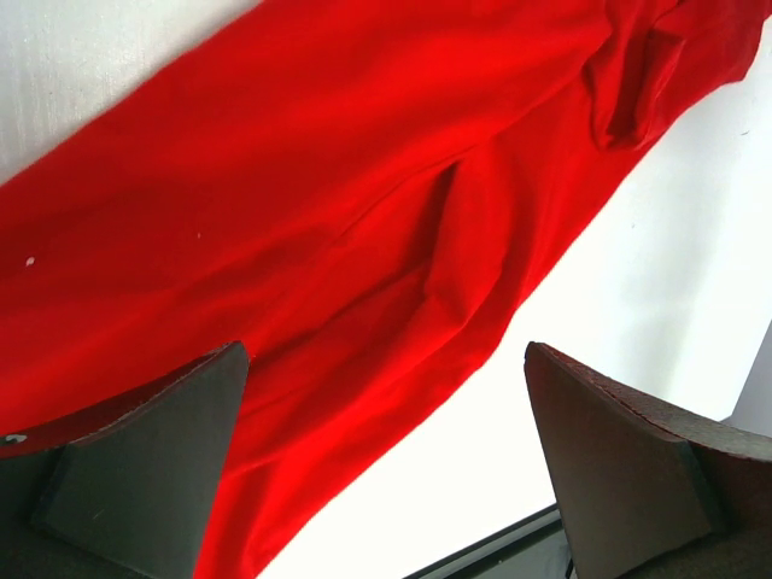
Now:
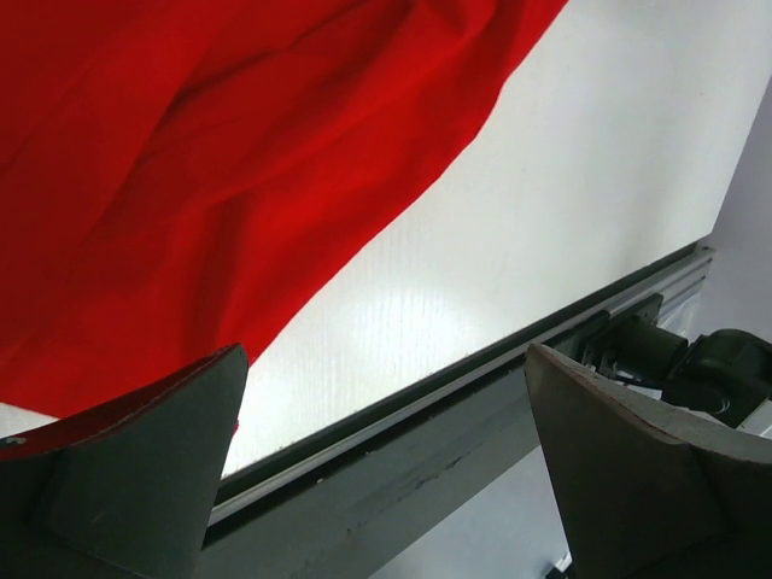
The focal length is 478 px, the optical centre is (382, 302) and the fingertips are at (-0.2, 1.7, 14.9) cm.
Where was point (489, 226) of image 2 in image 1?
[489, 436]
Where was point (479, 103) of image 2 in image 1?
[484, 343]
